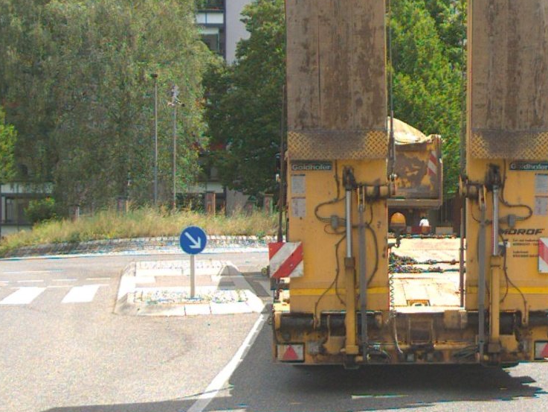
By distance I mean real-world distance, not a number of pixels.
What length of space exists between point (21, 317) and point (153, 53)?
46127mm

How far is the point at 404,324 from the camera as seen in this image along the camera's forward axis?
33.1ft

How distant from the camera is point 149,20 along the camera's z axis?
2618 inches

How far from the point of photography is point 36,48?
64.1 meters

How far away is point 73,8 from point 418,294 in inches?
2137

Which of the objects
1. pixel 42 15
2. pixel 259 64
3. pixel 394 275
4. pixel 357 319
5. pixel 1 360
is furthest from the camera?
pixel 42 15

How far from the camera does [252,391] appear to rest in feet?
33.8

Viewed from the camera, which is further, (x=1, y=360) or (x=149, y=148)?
(x=149, y=148)

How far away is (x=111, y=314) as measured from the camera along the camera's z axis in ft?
59.1

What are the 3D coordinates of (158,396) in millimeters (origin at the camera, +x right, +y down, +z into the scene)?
(-975, 1532, 10277)

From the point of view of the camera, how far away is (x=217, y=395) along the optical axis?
1023 centimetres

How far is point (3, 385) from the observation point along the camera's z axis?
11.0 m

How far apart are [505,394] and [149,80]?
5309cm

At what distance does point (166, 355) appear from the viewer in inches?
512

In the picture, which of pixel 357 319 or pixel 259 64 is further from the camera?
pixel 259 64

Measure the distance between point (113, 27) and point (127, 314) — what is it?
49.3 m

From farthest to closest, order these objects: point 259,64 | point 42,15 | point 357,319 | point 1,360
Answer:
point 42,15 → point 259,64 → point 1,360 → point 357,319

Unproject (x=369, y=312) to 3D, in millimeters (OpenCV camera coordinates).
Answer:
(788, 835, 9831)

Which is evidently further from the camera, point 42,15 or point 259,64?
point 42,15

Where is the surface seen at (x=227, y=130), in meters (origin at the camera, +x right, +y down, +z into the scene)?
(-2.39, -3.77, 63.63)

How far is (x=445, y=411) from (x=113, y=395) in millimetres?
2843

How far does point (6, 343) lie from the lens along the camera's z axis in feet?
47.1

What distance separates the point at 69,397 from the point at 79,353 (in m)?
3.16
